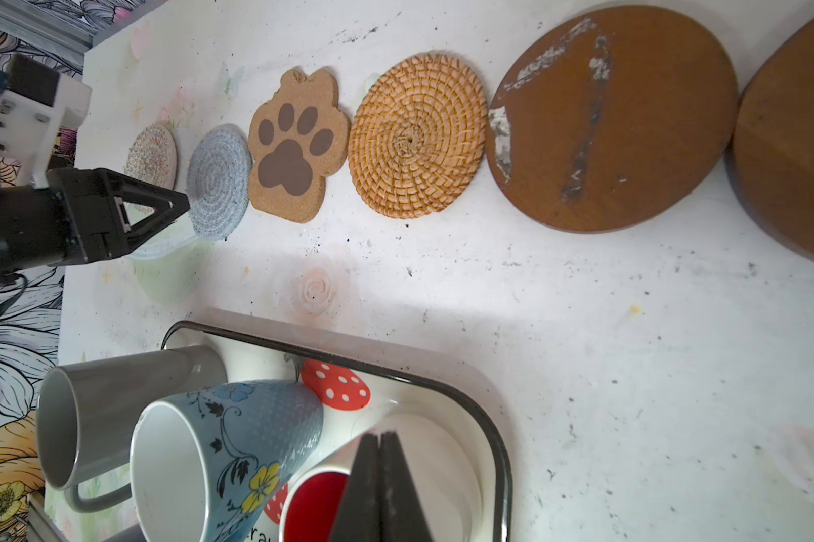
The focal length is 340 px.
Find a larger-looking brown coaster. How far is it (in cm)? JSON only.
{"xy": [615, 104], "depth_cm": 17.2}
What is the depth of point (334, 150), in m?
0.272
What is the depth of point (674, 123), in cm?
15.9
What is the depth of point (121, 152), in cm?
47.6
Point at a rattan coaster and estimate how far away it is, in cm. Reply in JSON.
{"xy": [416, 142], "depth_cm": 23.5}
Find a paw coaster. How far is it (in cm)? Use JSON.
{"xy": [298, 127], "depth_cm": 29.3}
